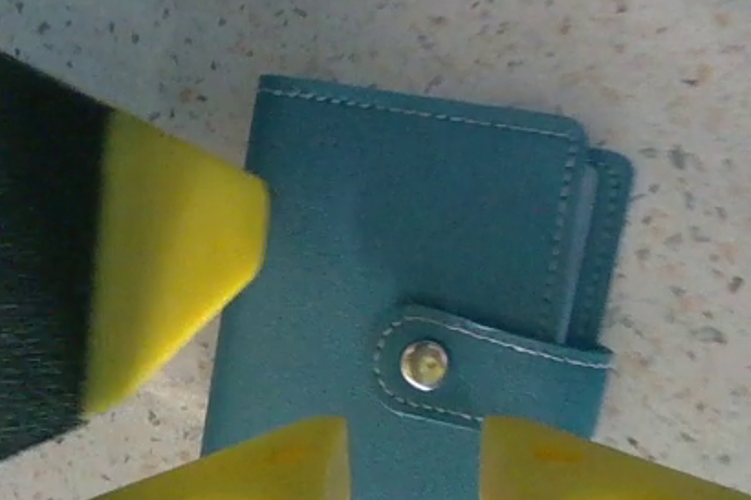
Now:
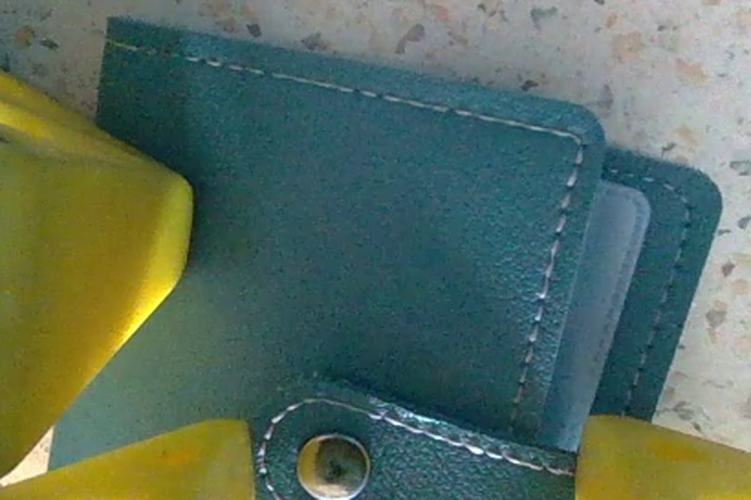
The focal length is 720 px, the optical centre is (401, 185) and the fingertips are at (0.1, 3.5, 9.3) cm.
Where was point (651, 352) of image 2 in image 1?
[600, 279]
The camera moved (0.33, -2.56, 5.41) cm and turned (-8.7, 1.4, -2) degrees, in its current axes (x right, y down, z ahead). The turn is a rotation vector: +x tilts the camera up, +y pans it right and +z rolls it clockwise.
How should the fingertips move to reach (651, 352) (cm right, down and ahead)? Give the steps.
In image 1: (600, 279)
Lens distortion: small
Corrected for the turn = (600, 279) rotated by (8.7, -1.4, 2) degrees = (578, 175)
Parallax in y = 175 - 352 = -177 px
Pixels from centre = 175 - 185 = -10 px
Depth = (focal length * move down - pixels from centre * move ahead) / parallax = (720 * (-2.56) - (-10) * 5.41) / (-177) = (-1843.2 - (-54.1)) / (-177) = -1789.1 / (-177) = 10.1 cm
Right of the camera = (x - centre x) * depth / focal length = (651 - 401) * 10.1 / 720 = 3.5 cm
Down from the camera = (y - centre y) * depth / focal length = (352 - 185) * 10.1 / 720 = 2.3 cm
Offset = (right, down, depth) - fingertips = (3.5, 2.3, 10.1) - (0.1, 3.5, 9.3) = (3.4, -1.2, 0.8) cm
Between the fingers? maybe
